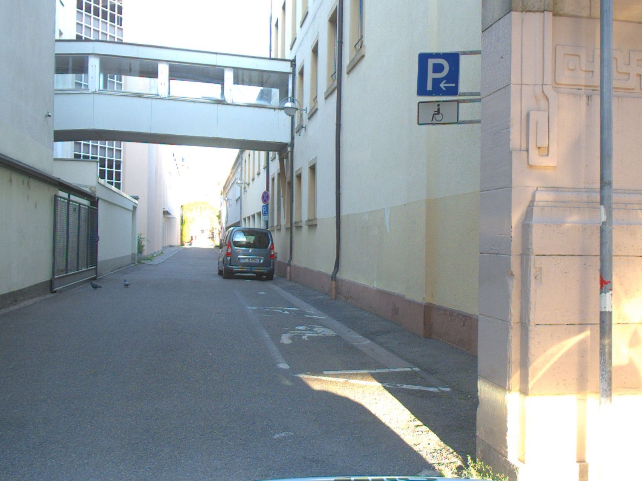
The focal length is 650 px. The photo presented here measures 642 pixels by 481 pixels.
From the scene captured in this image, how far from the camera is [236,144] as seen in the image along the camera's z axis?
22792 mm

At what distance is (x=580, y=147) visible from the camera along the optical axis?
3.45 meters

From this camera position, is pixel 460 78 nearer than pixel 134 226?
Yes

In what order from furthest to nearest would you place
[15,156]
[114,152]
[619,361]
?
[114,152]
[15,156]
[619,361]

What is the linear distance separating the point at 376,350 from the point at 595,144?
4.67m

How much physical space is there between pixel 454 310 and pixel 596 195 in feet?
14.5

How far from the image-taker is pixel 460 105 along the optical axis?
6.25 metres

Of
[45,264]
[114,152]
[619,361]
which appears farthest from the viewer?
[114,152]

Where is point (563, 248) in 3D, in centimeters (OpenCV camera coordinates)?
(127, 4, 334)

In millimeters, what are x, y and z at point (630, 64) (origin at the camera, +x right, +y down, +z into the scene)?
(1719, -935, 3520)

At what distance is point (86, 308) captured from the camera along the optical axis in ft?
37.9

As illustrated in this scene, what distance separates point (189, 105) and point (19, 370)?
1616 cm

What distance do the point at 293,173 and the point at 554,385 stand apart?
18.9m

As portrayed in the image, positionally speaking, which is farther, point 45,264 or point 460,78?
point 45,264

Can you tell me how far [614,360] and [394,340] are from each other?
5.21 meters

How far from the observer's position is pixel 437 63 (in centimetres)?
624

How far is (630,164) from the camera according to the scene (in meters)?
3.50

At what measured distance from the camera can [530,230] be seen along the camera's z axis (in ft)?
11.2

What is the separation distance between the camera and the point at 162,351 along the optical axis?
24.0 ft

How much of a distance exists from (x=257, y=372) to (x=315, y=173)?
41.8 ft

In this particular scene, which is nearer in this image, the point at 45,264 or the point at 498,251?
the point at 498,251

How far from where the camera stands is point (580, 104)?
136 inches

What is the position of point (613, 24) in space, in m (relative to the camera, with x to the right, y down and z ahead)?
(1.63, -1.15, 3.54)
